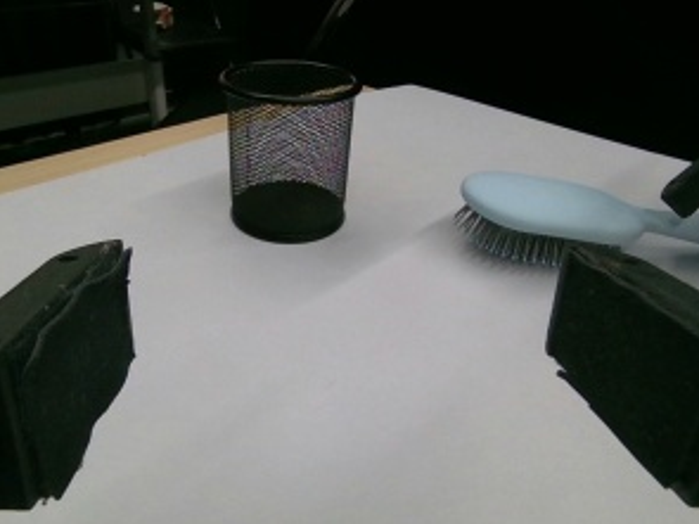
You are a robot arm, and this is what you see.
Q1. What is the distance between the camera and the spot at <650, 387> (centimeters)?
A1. 8.2

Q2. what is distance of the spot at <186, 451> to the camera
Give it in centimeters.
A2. 20.8

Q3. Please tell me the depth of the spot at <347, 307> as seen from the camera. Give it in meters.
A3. 0.297

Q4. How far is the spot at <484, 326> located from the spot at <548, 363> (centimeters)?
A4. 3.8

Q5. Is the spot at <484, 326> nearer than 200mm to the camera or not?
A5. nope

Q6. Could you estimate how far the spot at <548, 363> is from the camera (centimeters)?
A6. 27.3

